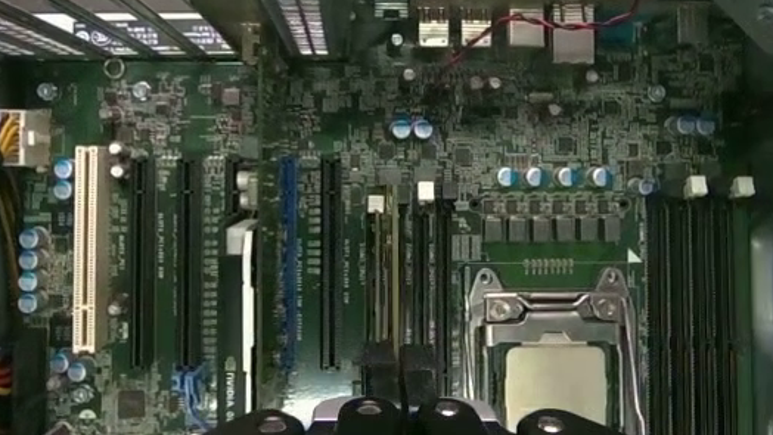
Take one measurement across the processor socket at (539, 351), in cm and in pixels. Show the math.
True size ≈ 7.5 cm
Endpoints: (464, 351), (636, 353)
Apparent size = √((636 - 464)² + (353 - 351)²) = 172 px
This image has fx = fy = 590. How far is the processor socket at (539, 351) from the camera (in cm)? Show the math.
Distance from the camera = focal length · true size / apparent size = 590 · 7.5 / 172 = 25.7 cm
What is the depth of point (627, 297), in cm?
25.5
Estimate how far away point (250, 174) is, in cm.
19.3
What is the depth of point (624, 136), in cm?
26.0
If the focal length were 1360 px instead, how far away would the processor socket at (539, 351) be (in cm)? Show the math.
Distance from the camera = focal length · true size / apparent size = 1360 · 7.5 / 172 = 59.3 cm
